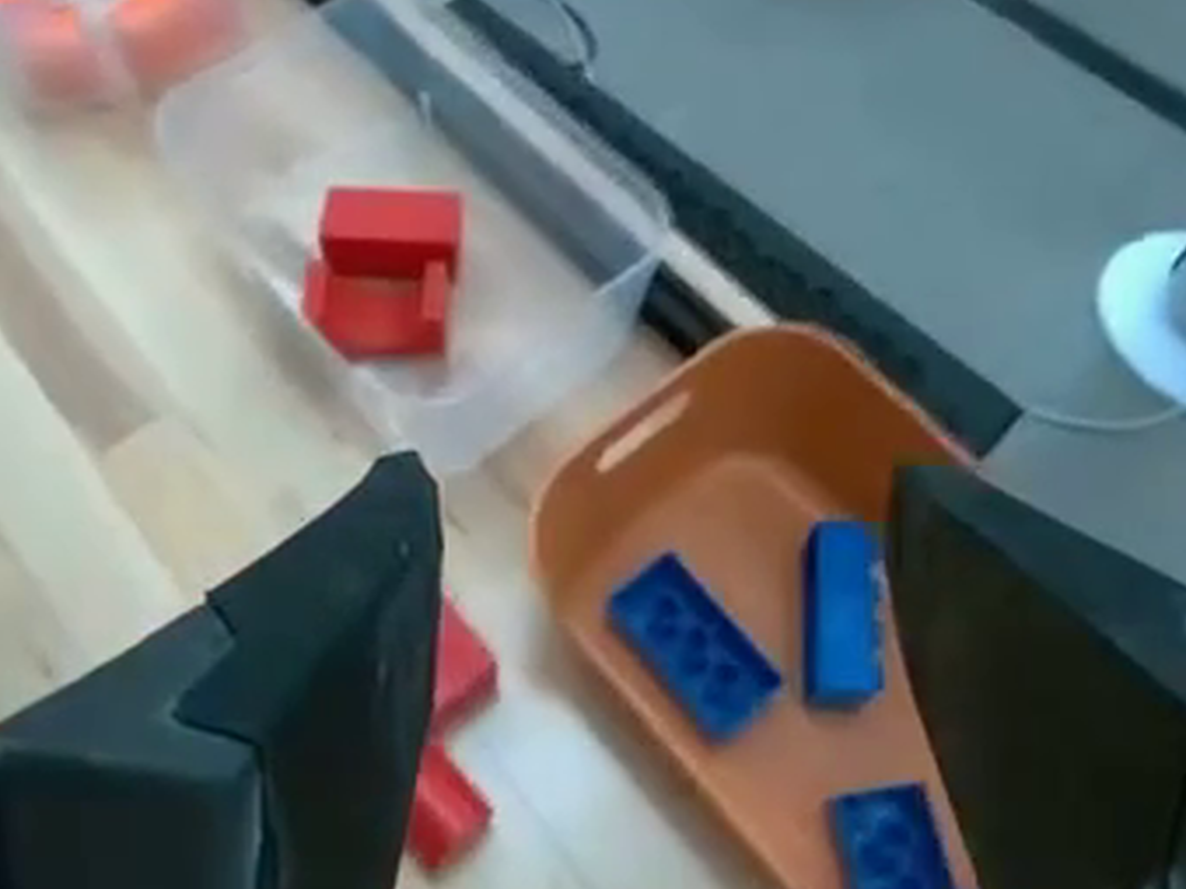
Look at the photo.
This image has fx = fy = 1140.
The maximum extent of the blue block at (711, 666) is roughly 0.064 metres.
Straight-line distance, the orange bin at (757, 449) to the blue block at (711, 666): 0.098 metres.
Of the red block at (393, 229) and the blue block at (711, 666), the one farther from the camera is the red block.
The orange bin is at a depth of 0.468 metres.
